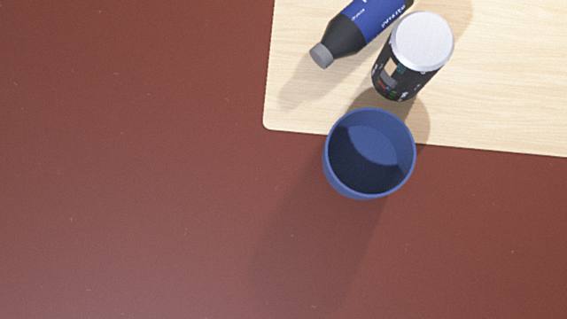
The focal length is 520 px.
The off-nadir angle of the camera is 9 deg.
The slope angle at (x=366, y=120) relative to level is 87 deg.
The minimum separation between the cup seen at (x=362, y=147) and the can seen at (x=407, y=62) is 3.5 centimetres.
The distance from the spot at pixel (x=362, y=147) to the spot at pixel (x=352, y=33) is 13.6 centimetres.
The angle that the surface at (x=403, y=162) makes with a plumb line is 3 deg.
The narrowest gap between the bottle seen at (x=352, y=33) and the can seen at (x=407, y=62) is 1.8 centimetres.
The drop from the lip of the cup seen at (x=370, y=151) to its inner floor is 6.7 centimetres.
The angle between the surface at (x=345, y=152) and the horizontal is 0 deg.
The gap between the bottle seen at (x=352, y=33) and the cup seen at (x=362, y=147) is 6.8 centimetres.
